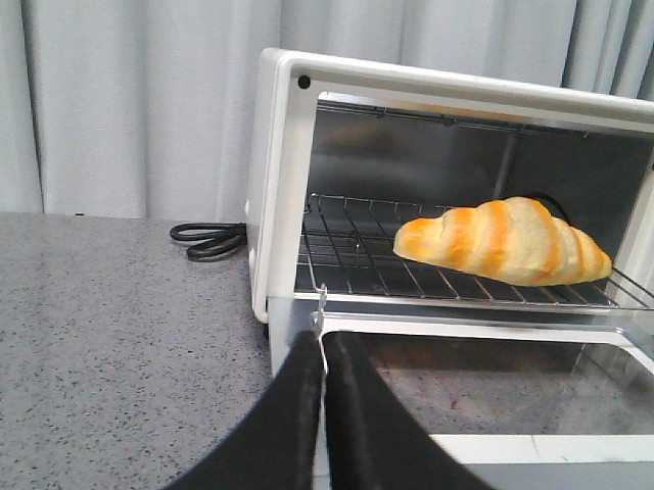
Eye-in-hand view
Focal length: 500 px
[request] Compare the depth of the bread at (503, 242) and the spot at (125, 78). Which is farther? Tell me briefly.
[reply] The spot at (125, 78) is further away.
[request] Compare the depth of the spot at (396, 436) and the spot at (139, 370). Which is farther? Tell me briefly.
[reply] The spot at (139, 370) is further away.
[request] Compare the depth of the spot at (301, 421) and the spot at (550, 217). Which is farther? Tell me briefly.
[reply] The spot at (550, 217) is further away.
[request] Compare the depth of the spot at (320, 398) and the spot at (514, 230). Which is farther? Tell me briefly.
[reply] The spot at (514, 230) is further away.
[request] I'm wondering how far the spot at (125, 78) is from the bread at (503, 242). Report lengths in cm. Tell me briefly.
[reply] ~41.6 cm
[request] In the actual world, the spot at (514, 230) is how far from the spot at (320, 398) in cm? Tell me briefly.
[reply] They're about 27.2 cm apart.
